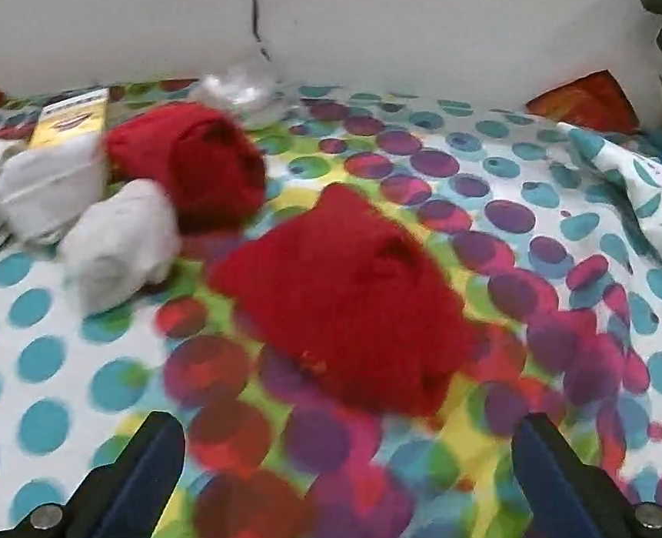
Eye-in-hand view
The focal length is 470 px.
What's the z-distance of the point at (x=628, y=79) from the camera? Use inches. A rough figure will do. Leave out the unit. 12
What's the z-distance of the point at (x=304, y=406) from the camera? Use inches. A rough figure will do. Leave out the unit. 6
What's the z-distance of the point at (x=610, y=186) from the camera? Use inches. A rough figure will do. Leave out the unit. 10
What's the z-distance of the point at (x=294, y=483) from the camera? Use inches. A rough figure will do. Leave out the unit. 6
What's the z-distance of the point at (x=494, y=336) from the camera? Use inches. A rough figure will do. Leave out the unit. 7
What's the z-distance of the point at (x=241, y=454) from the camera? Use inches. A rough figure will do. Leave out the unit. 6
